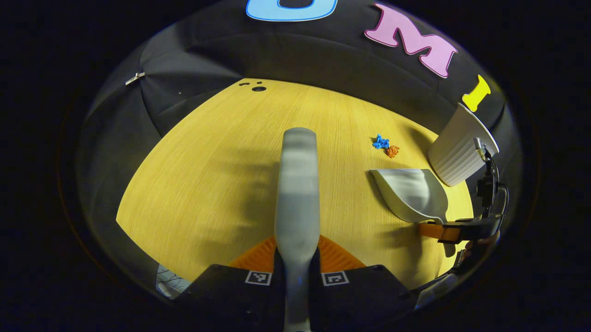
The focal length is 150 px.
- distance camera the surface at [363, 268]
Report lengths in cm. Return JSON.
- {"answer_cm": 6.6}
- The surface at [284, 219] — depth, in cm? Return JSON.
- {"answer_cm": 11.0}
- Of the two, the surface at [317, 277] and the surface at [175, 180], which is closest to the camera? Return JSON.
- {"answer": "surface at [317, 277]"}
